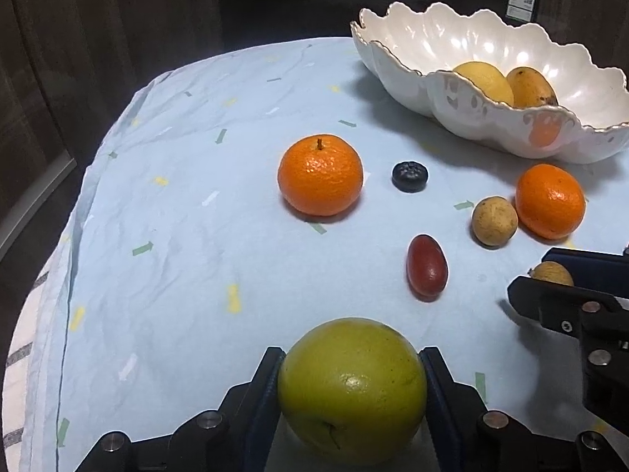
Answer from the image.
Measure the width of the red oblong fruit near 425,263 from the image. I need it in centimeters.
I'd estimate 1.9 centimeters.
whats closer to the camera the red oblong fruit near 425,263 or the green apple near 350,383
The green apple is nearer.
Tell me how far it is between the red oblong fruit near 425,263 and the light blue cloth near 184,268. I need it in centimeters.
~12.1 centimeters
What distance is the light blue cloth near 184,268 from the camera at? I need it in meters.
Roughly 0.163 meters.
